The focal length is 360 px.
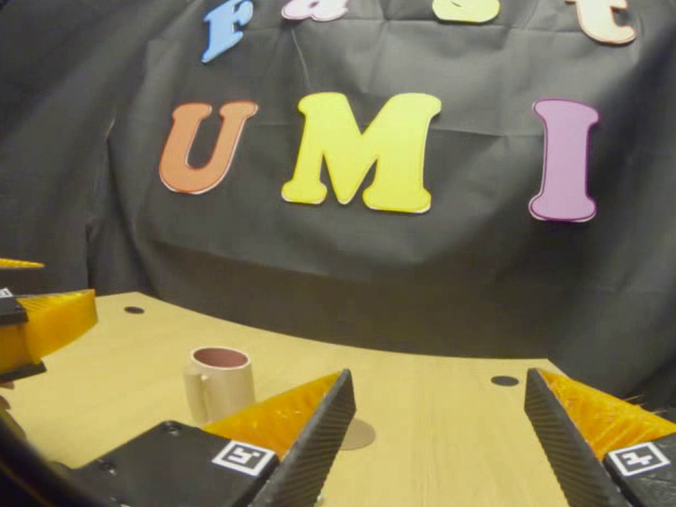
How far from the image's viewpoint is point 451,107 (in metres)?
0.706

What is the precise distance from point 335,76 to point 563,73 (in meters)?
0.585

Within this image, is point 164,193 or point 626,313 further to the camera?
point 164,193

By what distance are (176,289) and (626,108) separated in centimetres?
129.4

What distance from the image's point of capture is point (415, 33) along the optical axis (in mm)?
751

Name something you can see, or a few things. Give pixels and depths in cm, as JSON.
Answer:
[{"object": "cup", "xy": [219, 382], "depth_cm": 38.1}, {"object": "coaster", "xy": [357, 435], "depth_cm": 42.4}]

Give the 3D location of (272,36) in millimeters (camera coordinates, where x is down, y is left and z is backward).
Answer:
(-731, 266, -888)

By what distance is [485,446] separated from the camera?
14.68 inches

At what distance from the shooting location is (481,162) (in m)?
0.677

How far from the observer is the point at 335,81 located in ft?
2.668

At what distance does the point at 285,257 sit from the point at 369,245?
0.678ft

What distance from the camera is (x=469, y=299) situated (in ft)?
2.301

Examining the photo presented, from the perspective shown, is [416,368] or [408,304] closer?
[416,368]

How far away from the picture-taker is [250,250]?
0.855 metres

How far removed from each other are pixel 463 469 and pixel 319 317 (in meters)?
0.528

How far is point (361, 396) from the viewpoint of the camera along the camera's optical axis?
0.544m

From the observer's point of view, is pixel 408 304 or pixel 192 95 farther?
pixel 192 95

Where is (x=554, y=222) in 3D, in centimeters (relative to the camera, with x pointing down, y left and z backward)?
(-6.6, -44.1, -61.7)
